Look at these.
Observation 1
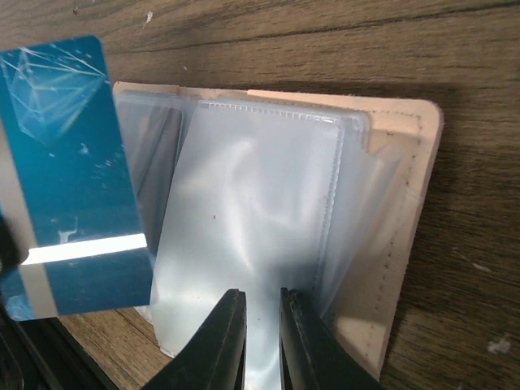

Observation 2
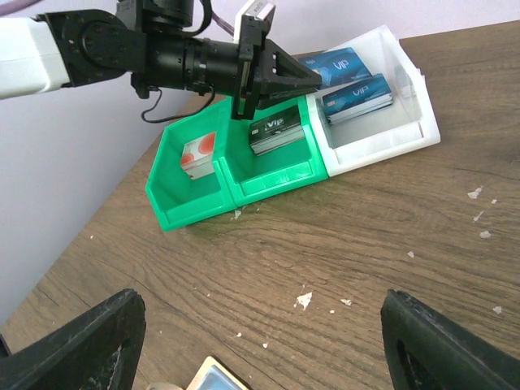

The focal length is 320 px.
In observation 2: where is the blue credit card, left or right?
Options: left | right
right
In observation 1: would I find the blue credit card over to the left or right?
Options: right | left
left
